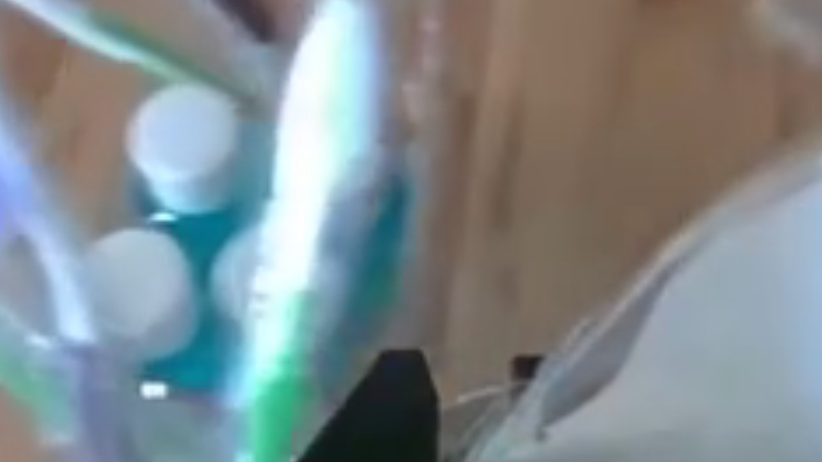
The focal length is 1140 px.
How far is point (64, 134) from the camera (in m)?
0.35
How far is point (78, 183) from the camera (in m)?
0.34
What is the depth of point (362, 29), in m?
0.19
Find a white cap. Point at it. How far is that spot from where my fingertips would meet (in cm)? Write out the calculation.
Where the fingertips would meet: at (459, 428), depth ~ 11.0 cm
White cap: at (187, 117), depth ~ 23.8 cm
Forward = object depth - fingertip depth = 23.8 - 11.0 = 12.8 cm
Right of the fingertips ~ -4.5 cm
Down from the fingertips ~ -4.3 cm
Straight-line distance = sqrt(forward**2 + right**2 + down**2) = sqrt(12.8**2 + (-4.5)**2 + (-4.3)**2) = 14.2 cm
